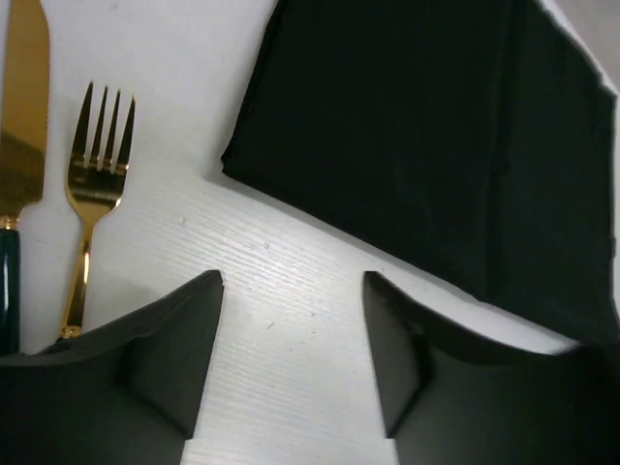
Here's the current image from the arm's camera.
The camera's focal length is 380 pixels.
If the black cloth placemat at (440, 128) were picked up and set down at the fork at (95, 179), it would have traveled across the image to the left.
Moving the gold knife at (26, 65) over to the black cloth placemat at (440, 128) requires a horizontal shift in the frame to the right.
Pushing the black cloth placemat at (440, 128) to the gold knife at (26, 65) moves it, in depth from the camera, closer
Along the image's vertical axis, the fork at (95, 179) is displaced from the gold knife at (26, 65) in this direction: down.
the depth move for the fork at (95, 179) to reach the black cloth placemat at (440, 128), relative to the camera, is farther
